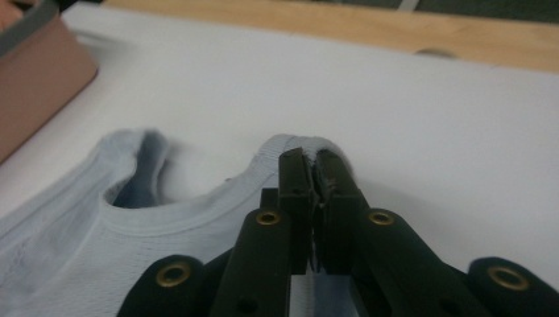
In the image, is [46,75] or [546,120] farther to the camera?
[46,75]

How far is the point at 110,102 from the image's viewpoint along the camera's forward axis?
1.034 ft

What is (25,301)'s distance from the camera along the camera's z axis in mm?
179

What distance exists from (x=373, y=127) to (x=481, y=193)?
88 millimetres

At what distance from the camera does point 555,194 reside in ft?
0.59

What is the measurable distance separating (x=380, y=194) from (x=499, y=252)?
0.245 ft

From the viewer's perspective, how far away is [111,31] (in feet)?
1.32

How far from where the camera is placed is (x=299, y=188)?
0.08 metres

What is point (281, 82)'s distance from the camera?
11.19 inches

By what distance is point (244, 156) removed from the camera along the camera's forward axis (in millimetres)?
242

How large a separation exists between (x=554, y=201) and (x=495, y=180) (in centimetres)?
3.2

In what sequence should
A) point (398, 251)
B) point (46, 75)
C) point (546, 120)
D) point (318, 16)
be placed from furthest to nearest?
point (318, 16)
point (46, 75)
point (546, 120)
point (398, 251)

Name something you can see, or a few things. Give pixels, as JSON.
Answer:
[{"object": "strap", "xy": [310, 155]}]

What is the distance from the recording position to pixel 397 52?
280mm

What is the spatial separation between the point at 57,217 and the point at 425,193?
25.2 cm

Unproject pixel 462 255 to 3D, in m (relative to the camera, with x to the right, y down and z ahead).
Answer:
(0.111, 0.059, 0.172)

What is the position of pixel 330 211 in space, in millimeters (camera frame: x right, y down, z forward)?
(14, 14, 77)

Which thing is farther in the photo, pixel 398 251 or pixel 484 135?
pixel 484 135
